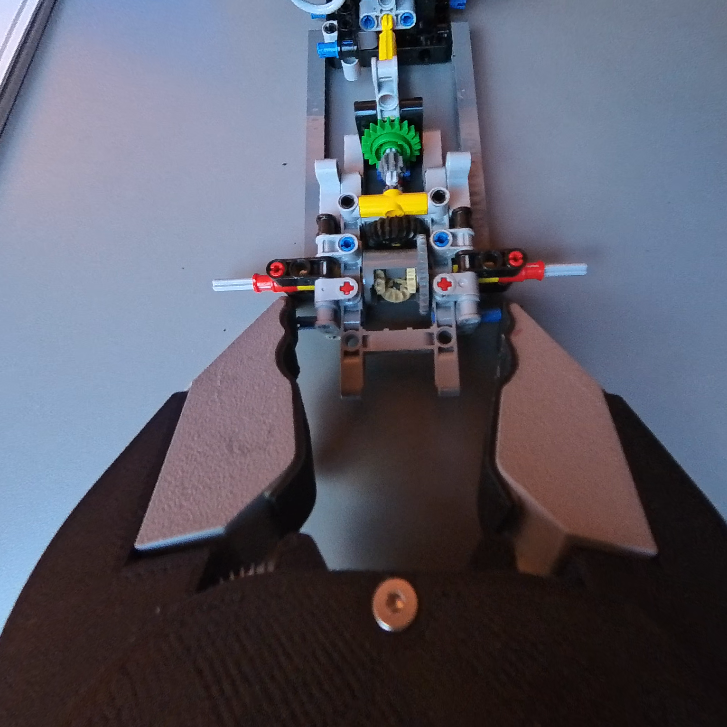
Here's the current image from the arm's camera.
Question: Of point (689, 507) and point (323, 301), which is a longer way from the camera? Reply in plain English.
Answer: Point (323, 301) is more distant.

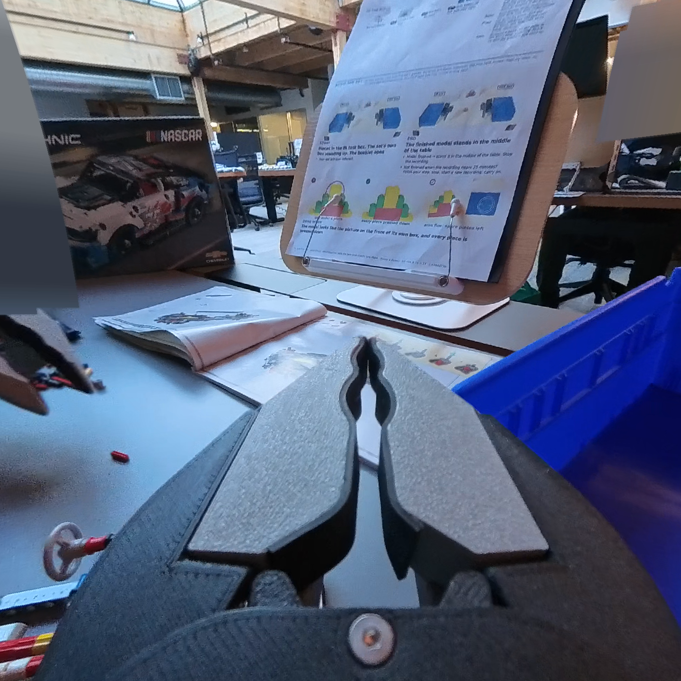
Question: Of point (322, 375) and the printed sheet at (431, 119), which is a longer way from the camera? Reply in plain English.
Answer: The printed sheet at (431, 119) is more distant.

